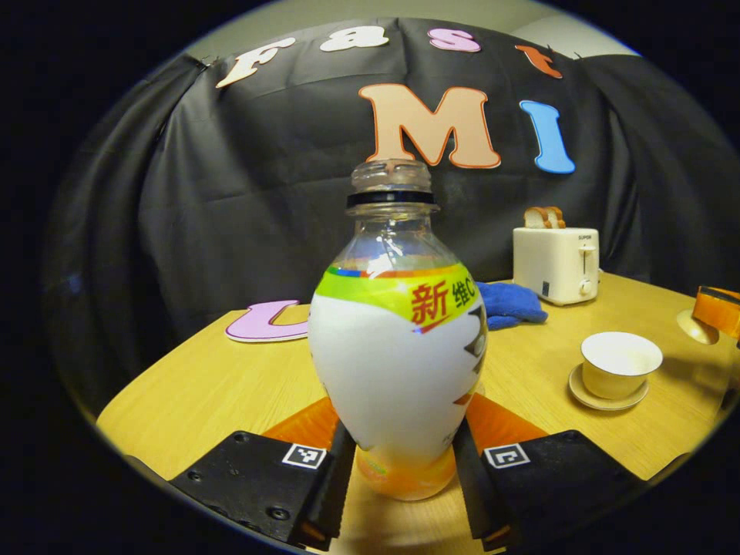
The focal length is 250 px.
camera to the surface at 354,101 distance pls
Approx. 59 cm.

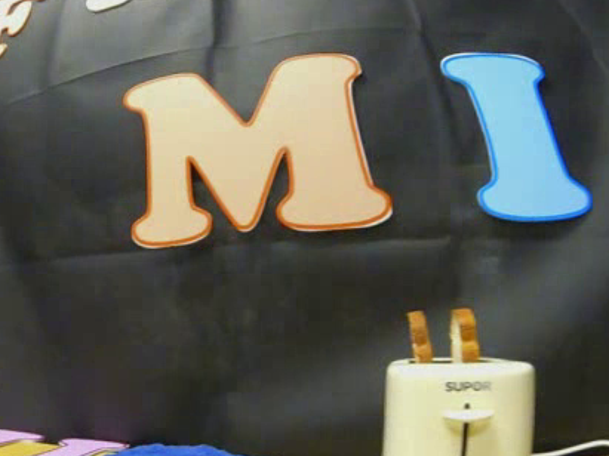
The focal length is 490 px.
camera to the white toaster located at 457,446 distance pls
Approx. 34 cm.

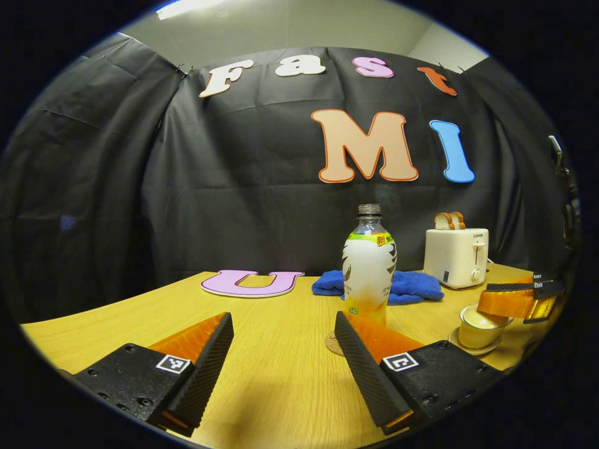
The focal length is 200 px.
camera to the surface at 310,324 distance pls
Approx. 30 cm.

